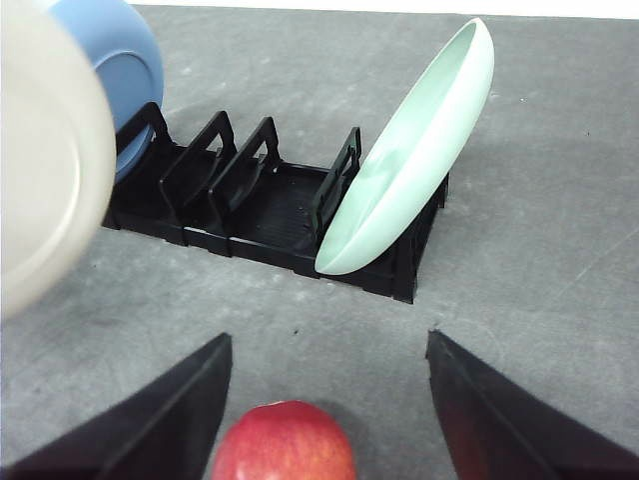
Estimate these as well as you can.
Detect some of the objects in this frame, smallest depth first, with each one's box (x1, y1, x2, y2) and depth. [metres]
1. red apple: [212, 401, 355, 480], 0.230 m
2. light green plate: [316, 19, 494, 275], 0.236 m
3. blue bowl: [49, 0, 164, 182], 0.389 m
4. black dish rack: [104, 103, 448, 303], 0.442 m

